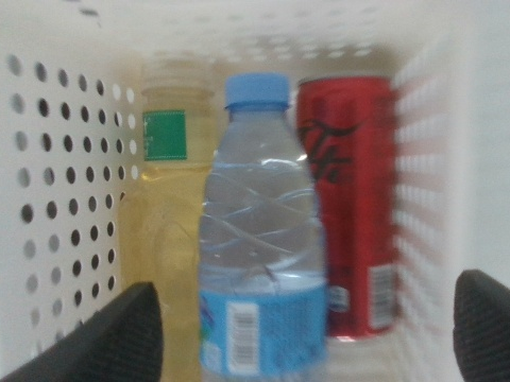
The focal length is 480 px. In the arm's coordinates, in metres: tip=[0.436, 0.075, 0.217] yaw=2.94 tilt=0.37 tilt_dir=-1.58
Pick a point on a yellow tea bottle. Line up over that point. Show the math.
Yellow tea bottle: pixel (174, 212)
Where the gripper would land: (323, 257)
Gap right in the picture ~ -0.086 m
Gap up in the picture ~ 0.020 m
Picture right, in the arm's axes = (cos(yaw), sin(yaw)) = (cos(2.94), sin(2.94)) = (-0.980, 0.200)
Picture up, in the arm's axes = (-sin(yaw), cos(yaw)) = (-0.200, -0.980)
Move = gap right * picture right + gap up * picture up = -0.086 * (-0.980, 0.200) + 0.020 * (-0.200, -0.980) = (0.080, -0.037) m
Goal = tip + move = (0.436, 0.075) + (0.080, -0.037) = (0.516, 0.038) m
Length of the move = sqrt(0.080**2 + (-0.037)**2) = 0.088 m
Lined up before the move (within 0.02 m)? 0.088 >= 0.02, so no
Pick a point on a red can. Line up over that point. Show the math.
Red can: pixel (349, 202)
Where the gripper would land: (323, 257)
Gap right in the picture ~ 0.013 m
Gap up in the picture ~ 0.024 m
Picture right, in the arm's axes = (cos(yaw), sin(yaw)) = (cos(2.94), sin(2.94)) = (-0.980, 0.200)
Picture up, in the arm's axes = (-sin(yaw), cos(yaw)) = (-0.200, -0.980)
Move = gap right * picture right + gap up * picture up = 0.013 * (-0.980, 0.200) + 0.024 * (-0.200, -0.980) = (-0.018, -0.021) m
Goal = tip + move = (0.436, 0.075) + (-0.018, -0.021) = (0.418, 0.054) m
Length of the move = sqrt((-0.018)**2 + (-0.021)**2) = 0.028 m
Lined up before the move (within 0.02 m)? 0.028 >= 0.02, so no
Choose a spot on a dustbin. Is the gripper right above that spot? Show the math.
Dustbin: pixel (63, 191)
Where the gripper would land: (323, 257)
Gap right in the picture ~ -0.125 m
Gap up in the picture ~ 0.035 m
Picture right, in the arm's axes = (cos(yaw), sin(yaw)) = (cos(2.94), sin(2.94)) = (-0.980, 0.200)
Picture up, in the arm's axes = (-sin(yaw), cos(yaw)) = (-0.200, -0.980)
Move = gap right * picture right + gap up * picture up = -0.125 * (-0.980, 0.200) + 0.035 * (-0.200, -0.980) = (0.115, -0.059) m
Goal = tip + move = (0.436, 0.075) + (0.115, -0.059) = (0.551, 0.016) m
Length of the move = sqrt(0.115**2 + (-0.059)**2) = 0.129 m
Lined up (within 0.02 m)? 0.129 >= 0.02, so no
